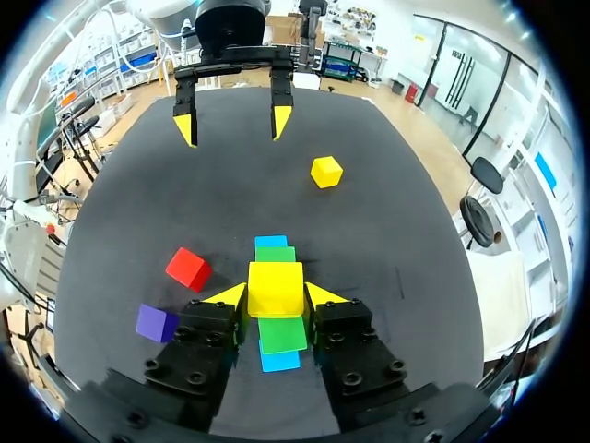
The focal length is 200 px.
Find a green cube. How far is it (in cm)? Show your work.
Location: (277, 254)
Endpoints: (255, 254), (295, 254)
Apparent span = 295 − 255 = 40 px
Real span ≈ 3.0 cm
Depth = focal length × real span / apparent span = 200 × 3.0 / 40 = 15.0 cm
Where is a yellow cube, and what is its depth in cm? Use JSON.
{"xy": [326, 171], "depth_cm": 24.3}
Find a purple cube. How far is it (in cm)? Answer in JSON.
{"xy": [157, 325], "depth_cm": 12.3}
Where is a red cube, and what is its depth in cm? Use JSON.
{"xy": [187, 268], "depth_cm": 15.8}
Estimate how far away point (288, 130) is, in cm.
34.0
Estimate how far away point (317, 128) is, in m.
0.354
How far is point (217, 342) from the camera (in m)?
0.060
